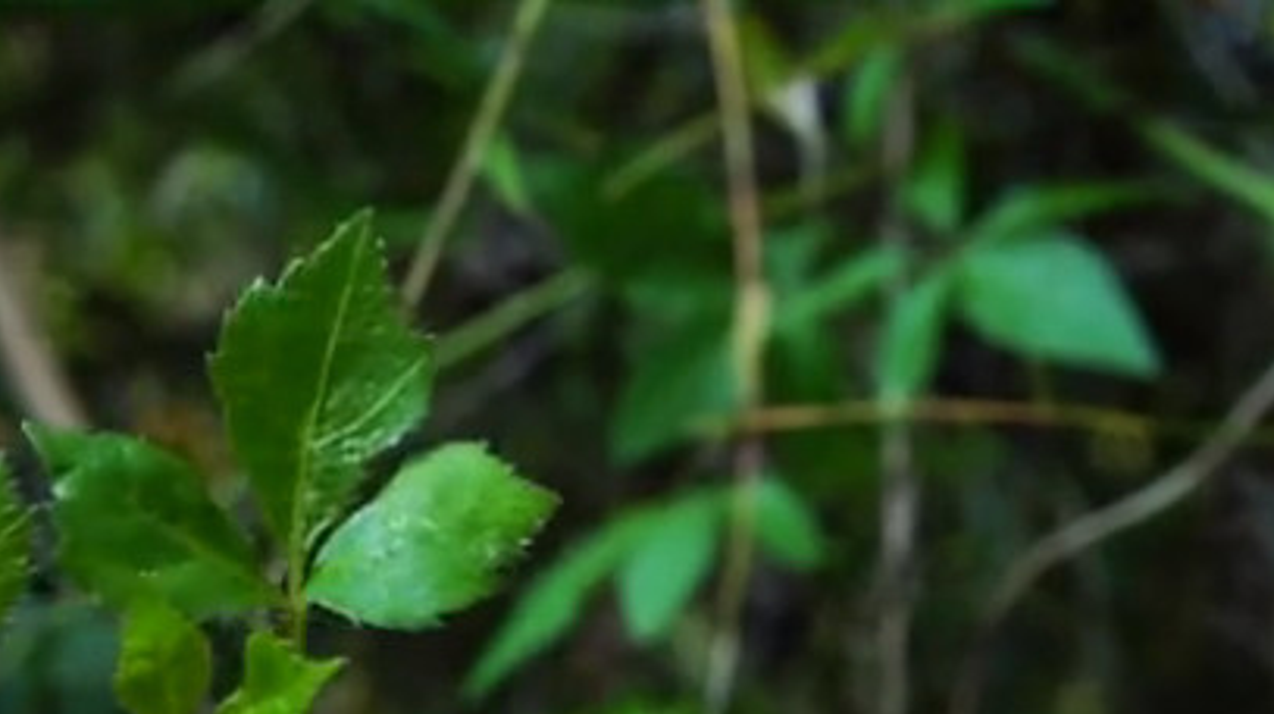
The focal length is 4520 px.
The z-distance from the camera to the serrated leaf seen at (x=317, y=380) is 0.41 m.
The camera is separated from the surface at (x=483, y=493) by 0.42 m.
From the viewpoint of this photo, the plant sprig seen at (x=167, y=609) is 0.41 m away.
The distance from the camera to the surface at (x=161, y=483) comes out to 0.43 m.
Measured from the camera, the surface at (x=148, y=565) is 0.43 m away.
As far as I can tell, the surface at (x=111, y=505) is 0.43 m from the camera.
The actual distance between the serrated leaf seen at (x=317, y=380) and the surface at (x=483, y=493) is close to 0.02 m.
